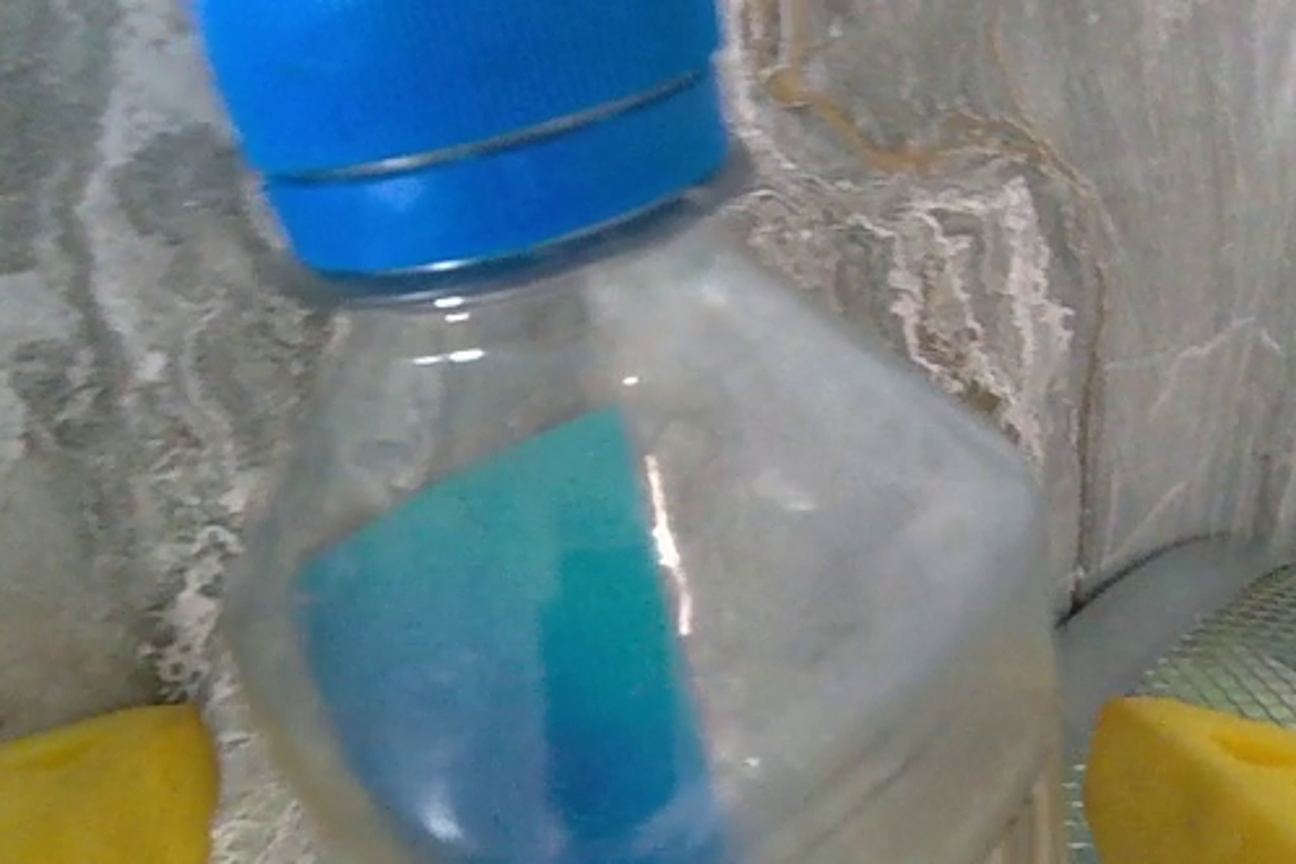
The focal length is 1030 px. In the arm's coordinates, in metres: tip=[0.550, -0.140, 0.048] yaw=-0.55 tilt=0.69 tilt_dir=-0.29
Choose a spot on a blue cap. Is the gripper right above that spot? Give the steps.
Blue cap: pixel (454, 9)
Spot straight below the gripper: (499, 644)
Offset right in the picture ≈ -0.015 m
Offset up in the picture ≈ 0.064 m
Picture right, in the arm's axes = (cos(yaw), sin(yaw)) = (cos(-0.55), sin(-0.55)) = (0.853, -0.523)
Picture up, in the arm's axes = (-sin(yaw), cos(yaw)) = (0.523, 0.853)
Move = offset right · picture right + offset up · picture up = -0.015 · (0.853, -0.523) + 0.064 · (0.523, 0.853) = (0.021, 0.062) m
New position = tip + move = (0.550, -0.140) + (0.021, 0.062) = (0.571, -0.078) m
Distance to move = √(0.021² + 0.062²) = 0.065 m
Lined up (within 0.02 m)? 0.065 ≥ 0.02, so no
